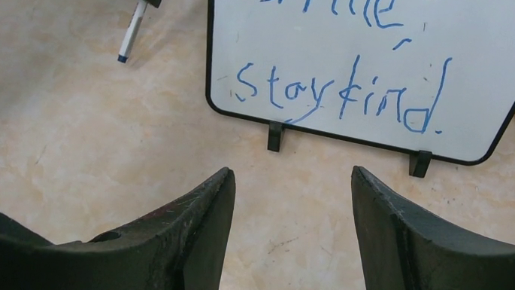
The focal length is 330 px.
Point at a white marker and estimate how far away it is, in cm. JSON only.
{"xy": [141, 5], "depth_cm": 35.3}
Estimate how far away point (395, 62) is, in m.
0.29
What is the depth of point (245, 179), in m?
0.34
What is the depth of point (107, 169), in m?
0.33
